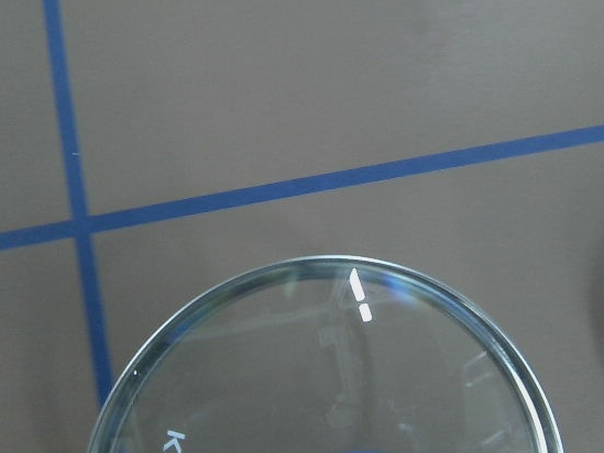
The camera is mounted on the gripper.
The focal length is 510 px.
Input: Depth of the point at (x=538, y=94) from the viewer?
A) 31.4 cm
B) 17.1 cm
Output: A)
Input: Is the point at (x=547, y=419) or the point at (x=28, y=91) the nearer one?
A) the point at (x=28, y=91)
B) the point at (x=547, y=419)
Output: B)
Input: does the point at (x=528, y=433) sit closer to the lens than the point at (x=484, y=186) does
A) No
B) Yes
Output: B)
